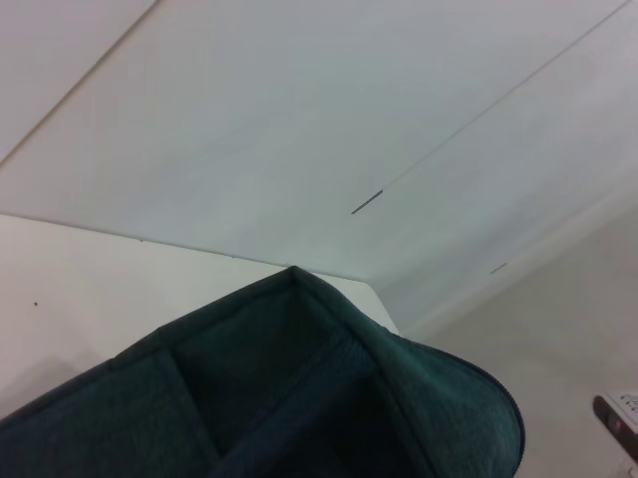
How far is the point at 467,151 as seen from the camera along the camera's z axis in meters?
0.675

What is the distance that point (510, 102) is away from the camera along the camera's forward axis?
619 millimetres

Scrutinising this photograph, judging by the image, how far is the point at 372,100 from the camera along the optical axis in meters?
0.489

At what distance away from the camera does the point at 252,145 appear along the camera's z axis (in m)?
0.462

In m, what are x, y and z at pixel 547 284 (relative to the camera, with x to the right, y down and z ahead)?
(0.613, 0.111, 1.597)

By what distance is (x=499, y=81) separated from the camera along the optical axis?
568mm

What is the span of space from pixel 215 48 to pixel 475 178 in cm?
48.0

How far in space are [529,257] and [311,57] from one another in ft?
3.651

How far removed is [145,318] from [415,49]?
284 mm

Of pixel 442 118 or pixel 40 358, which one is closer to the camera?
pixel 40 358

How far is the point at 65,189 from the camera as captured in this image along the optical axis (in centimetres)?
40.2

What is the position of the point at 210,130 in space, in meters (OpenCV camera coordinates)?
(-0.071, -0.077, 0.423)

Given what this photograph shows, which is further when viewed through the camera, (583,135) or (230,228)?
(583,135)

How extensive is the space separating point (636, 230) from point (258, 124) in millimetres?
1377

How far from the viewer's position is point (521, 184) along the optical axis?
2.893 feet

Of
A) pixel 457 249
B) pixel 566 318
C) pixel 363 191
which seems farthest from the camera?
pixel 566 318

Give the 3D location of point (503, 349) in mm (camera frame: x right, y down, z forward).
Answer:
(506, 285, 1620)

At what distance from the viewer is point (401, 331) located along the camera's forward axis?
1.394m

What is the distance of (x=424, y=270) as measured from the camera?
103.1 cm

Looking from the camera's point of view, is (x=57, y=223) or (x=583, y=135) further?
(x=583, y=135)

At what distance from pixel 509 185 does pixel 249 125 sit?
53.0 centimetres

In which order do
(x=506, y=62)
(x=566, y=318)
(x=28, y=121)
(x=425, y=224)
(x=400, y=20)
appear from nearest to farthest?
1. (x=28, y=121)
2. (x=400, y=20)
3. (x=506, y=62)
4. (x=425, y=224)
5. (x=566, y=318)

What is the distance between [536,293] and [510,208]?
720 mm
